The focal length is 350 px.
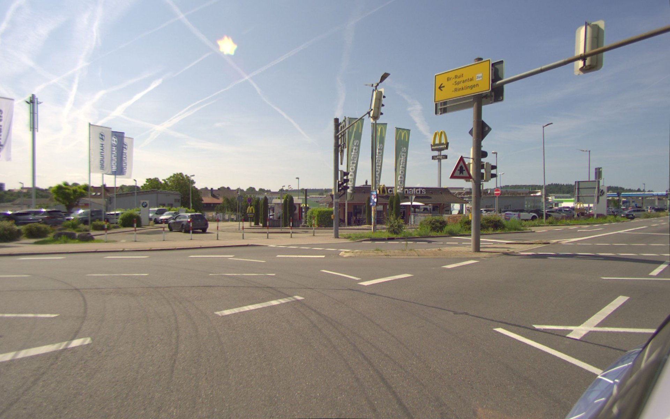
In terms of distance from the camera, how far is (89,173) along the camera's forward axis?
26.8 m

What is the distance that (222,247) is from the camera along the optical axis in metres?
15.1

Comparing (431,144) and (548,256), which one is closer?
(548,256)

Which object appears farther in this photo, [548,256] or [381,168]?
[381,168]

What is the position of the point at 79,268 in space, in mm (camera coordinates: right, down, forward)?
(-7112, 1705, 9797)

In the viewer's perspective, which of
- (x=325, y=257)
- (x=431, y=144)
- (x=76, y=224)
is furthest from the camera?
(x=431, y=144)

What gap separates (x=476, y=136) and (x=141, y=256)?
40.1 ft

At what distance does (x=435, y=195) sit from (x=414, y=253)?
32.1 m

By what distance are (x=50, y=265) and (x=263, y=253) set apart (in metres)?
6.36

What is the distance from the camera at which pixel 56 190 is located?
1208 inches

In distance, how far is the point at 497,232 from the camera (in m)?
20.5

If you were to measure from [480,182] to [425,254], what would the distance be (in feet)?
9.72

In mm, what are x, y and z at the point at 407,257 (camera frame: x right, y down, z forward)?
(2369, 1557, 10713)

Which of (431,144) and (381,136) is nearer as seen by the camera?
(381,136)

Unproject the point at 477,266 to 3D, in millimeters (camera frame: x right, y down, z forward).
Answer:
(3802, 1505, 8951)

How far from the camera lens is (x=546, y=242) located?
14.3 meters

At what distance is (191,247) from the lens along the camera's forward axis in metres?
14.9

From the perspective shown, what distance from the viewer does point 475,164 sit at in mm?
11407

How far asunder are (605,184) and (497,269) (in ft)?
145

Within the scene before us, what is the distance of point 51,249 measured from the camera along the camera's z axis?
1472 cm

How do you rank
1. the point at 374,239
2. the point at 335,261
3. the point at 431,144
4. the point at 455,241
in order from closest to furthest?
1. the point at 335,261
2. the point at 455,241
3. the point at 374,239
4. the point at 431,144

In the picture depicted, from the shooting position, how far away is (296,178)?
57.4 m

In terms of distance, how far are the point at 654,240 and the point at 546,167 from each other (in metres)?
17.8
